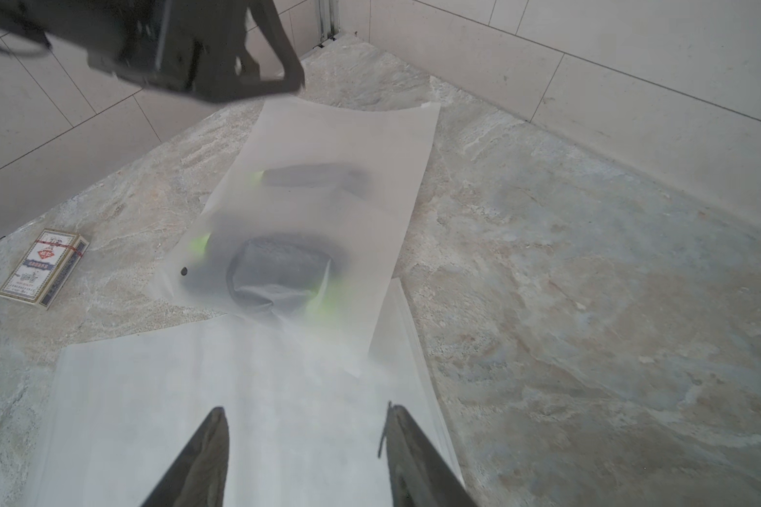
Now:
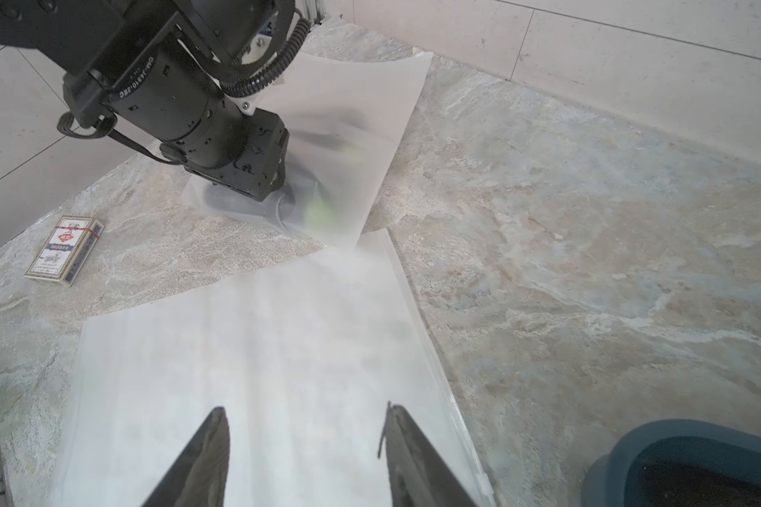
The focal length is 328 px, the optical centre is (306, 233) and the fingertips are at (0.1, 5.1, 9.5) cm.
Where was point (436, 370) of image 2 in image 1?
[446, 453]
